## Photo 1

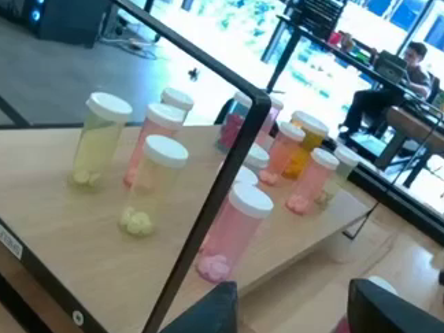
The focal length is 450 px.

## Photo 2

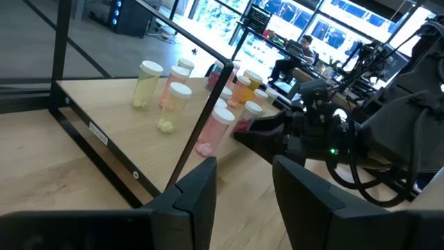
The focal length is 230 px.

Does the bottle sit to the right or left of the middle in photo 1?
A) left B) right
A)
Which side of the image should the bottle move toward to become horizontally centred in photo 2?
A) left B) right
B)
